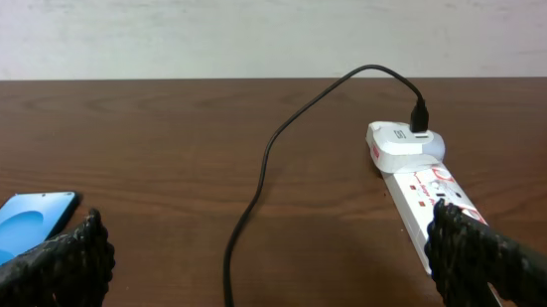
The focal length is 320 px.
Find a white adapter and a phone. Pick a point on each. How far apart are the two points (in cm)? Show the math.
White adapter: at (407, 153), depth ≈ 32.0 cm
Phone: at (32, 217), depth ≈ 31.7 cm
Difference in the image plane ≈ 37.8 cm
Depth difference = 32.0 - 31.7 = 0.3 cm
Straight-line distance = sqrt(difference in the image plane^2 + depth difference^2) = sqrt(37.8^2 + 0.3^2) = 37.8 cm
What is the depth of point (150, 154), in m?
0.417
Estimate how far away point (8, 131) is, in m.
0.478
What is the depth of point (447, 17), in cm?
55.3
